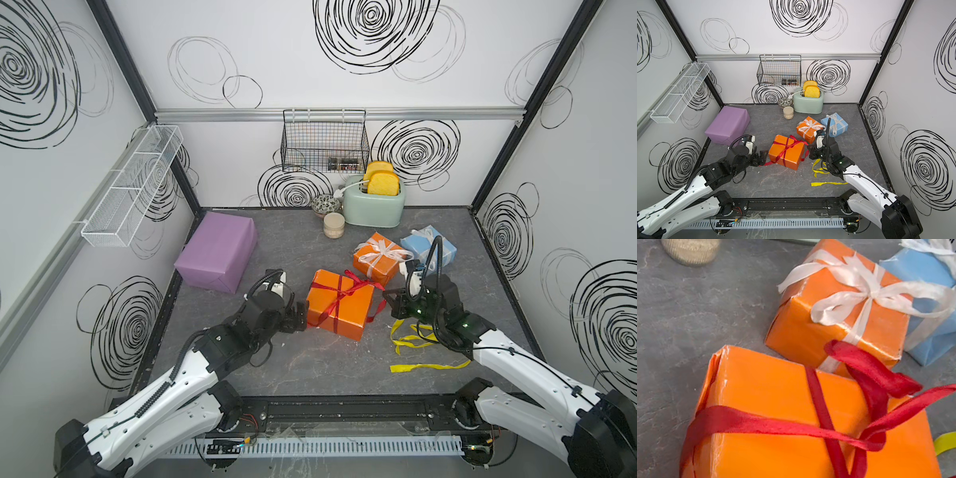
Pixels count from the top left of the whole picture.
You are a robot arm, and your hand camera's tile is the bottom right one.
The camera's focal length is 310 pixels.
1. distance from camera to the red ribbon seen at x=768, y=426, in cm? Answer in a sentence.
From the viewpoint of this photo, the red ribbon seen at x=768, y=426 is 20.1 cm away.
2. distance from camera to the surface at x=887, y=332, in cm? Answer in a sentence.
From the viewpoint of this photo, the surface at x=887, y=332 is 39.4 cm away.
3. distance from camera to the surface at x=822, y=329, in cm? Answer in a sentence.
From the viewpoint of this photo, the surface at x=822, y=329 is 37.2 cm away.
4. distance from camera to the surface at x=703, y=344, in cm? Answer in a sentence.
From the viewpoint of this photo, the surface at x=703, y=344 is 36.6 cm away.
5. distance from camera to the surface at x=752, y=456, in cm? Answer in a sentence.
From the viewpoint of this photo, the surface at x=752, y=456 is 19.1 cm away.
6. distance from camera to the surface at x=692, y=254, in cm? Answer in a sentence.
From the viewpoint of this photo, the surface at x=692, y=254 is 41.4 cm away.
